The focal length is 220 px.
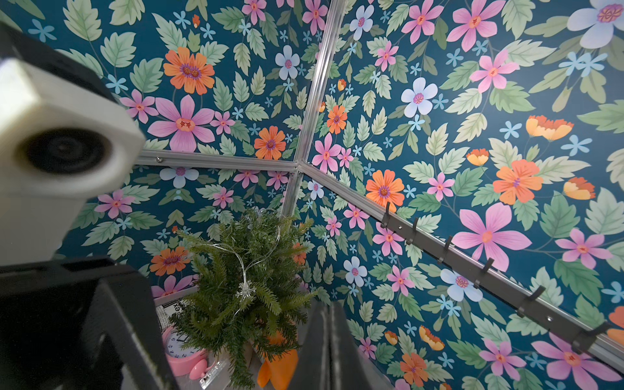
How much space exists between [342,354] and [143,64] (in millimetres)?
600

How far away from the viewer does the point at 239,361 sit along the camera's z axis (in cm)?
39.3

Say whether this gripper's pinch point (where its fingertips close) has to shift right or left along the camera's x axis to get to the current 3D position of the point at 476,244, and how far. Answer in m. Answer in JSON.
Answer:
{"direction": "right", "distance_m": 0.336}

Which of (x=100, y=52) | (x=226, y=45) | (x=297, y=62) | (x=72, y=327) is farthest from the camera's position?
(x=297, y=62)

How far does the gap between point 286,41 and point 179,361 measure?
79.0cm

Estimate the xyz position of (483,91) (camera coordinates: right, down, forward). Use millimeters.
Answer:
(337, -192, 455)

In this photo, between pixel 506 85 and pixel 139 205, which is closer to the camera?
pixel 506 85

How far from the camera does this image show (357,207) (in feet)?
2.23

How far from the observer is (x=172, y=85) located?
489 millimetres

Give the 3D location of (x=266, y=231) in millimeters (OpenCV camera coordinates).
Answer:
(-109, 76, 428)

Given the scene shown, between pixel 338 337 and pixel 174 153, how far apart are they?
0.58m

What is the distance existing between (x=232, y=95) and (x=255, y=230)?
37.2 cm

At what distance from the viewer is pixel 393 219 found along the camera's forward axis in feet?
1.88

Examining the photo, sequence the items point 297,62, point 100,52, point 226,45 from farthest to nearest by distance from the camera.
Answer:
point 297,62
point 226,45
point 100,52

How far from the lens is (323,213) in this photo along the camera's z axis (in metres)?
0.78

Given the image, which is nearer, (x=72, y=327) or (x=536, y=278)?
(x=72, y=327)

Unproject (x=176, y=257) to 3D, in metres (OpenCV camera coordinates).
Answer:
(-0.442, 0.192, 0.664)

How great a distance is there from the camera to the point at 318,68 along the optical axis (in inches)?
28.63

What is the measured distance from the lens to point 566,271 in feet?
1.27

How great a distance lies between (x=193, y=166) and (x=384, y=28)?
611 millimetres

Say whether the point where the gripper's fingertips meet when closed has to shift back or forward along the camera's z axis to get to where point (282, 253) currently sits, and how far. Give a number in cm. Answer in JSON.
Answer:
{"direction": "forward", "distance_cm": 33.7}

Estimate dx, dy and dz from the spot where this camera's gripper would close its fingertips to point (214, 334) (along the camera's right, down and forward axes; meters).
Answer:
(-0.181, 0.176, 0.272)

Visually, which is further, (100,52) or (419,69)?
(419,69)

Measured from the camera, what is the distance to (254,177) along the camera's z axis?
0.74 m

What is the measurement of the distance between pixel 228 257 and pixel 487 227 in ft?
1.70

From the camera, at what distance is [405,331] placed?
23.37 inches

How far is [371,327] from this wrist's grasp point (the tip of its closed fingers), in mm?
677
